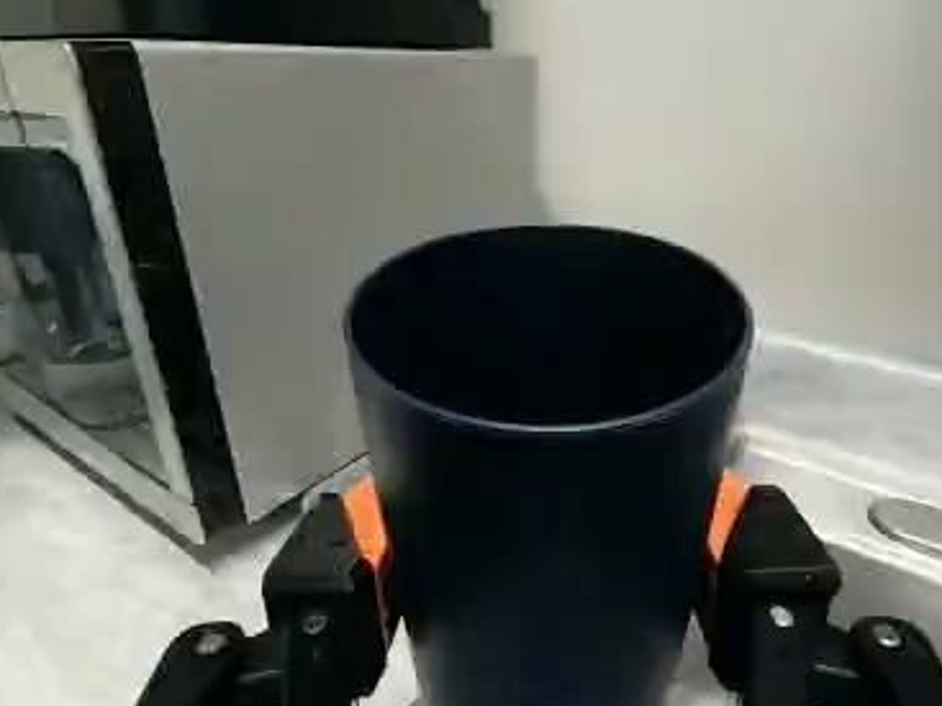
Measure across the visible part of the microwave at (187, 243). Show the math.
Physical span ≈ 30.1 cm
Opposite edges: (187, 42), (187, 537)
Span in pixels = 537 - 42 = 495 px
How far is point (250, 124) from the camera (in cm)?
34.5
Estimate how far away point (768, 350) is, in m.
0.56
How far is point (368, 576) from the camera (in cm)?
13.3
